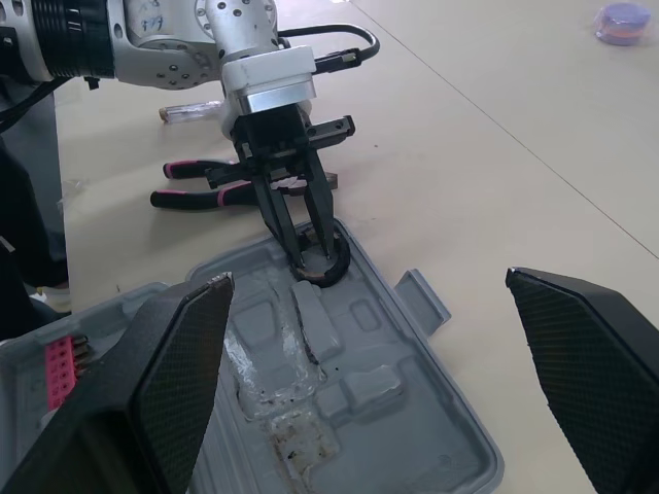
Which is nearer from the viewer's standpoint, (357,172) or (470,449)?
(470,449)

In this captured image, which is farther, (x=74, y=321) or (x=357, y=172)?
(x=357, y=172)

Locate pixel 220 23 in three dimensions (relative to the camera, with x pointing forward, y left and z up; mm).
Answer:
(258, 70, 145)

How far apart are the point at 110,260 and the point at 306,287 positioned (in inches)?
6.43

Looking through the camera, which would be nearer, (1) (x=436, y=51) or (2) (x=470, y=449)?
(2) (x=470, y=449)

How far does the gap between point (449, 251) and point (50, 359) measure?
0.914ft

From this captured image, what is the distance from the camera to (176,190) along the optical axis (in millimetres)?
361

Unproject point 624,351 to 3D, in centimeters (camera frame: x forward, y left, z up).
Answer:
(6.2, -4.6, -1.6)

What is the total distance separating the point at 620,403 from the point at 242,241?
28.6cm

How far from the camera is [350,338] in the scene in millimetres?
256

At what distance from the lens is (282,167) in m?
0.28

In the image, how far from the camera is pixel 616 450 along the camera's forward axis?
65 mm

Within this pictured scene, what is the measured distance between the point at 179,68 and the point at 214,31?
0.04 meters

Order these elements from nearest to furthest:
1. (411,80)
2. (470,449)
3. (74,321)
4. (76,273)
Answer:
(470,449) → (74,321) → (76,273) → (411,80)

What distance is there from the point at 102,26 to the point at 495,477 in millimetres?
342

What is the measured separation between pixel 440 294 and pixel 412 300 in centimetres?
3.4

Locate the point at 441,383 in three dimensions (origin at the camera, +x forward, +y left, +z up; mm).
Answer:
(233, -64, -78)

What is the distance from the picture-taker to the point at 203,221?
337mm

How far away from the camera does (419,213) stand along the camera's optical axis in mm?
336

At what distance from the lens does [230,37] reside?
0.26 metres

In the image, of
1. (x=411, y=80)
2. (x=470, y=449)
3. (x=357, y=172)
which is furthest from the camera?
(x=411, y=80)

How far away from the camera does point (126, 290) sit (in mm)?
300

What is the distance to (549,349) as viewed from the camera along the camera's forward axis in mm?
84
